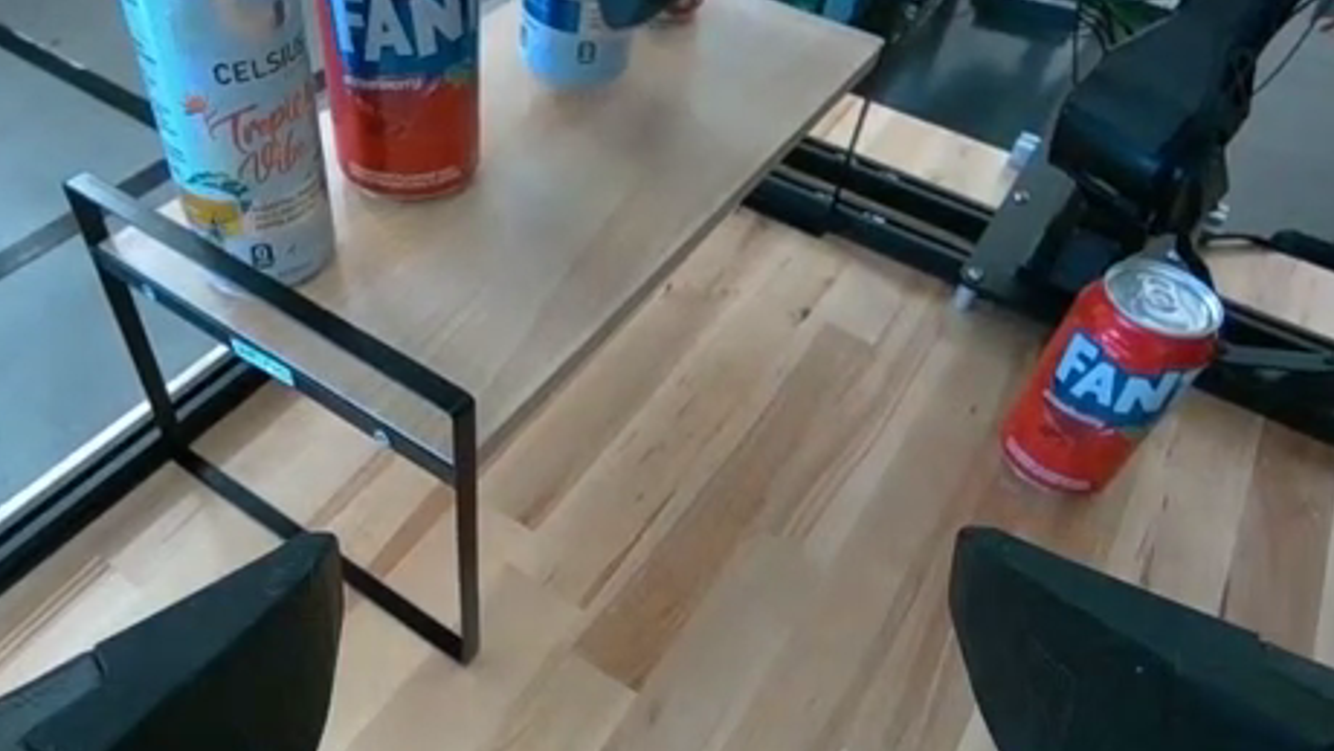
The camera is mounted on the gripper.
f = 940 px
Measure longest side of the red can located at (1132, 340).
approximately 5.2 in
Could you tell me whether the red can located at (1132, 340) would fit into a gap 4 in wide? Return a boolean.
true
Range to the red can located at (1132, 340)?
approximately 17.5 in
